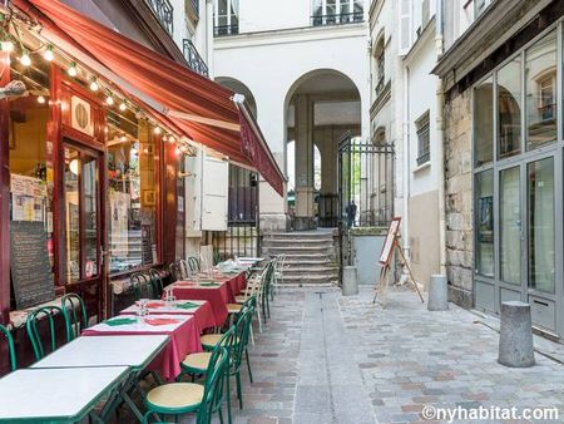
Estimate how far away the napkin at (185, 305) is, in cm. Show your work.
Endpoints: (175, 306), (200, 304)
True size: about 23.9 cm
Size in the image = sqrt((200 - 175)^2 + (306 - 304)^2) = 25 px
Focal length: about 480 px
Depth = focal length * true size / size in the image = 480 * 23.9 / 25 = 458.9 cm
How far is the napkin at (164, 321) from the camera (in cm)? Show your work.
Endpoints: (145, 321), (179, 321)
True size: about 28.1 cm
Size in the image = 179 - 145 = 34 px
Depth = focal length * true size / size in the image = 480 * 28.1 / 34 = 396.7 cm
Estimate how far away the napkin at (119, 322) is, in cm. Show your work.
Endpoints: (105, 322), (136, 319)
True size: about 25.9 cm
Size in the image = sqrt((136 - 105)^2 + (322 - 319)^2) = 31 px
Depth = focal length * true size / size in the image = 480 * 25.9 / 31 = 401.0 cm
